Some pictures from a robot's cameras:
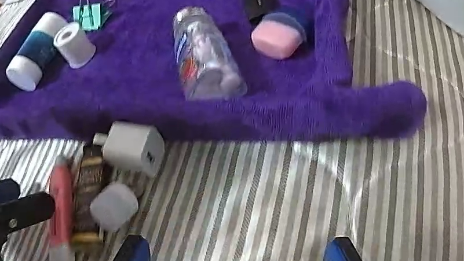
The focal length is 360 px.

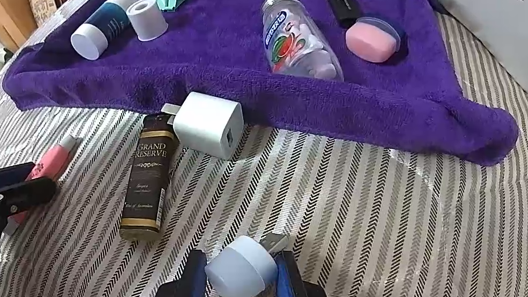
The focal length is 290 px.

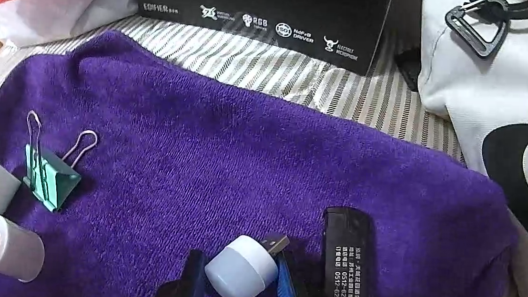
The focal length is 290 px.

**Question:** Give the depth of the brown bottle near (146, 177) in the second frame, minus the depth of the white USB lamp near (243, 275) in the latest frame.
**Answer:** 4.8 centimetres.

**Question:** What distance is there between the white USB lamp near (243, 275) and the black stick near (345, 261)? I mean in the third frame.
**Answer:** About 4.4 centimetres.

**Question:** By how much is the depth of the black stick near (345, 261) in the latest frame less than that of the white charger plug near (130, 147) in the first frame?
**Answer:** 9.3 centimetres.

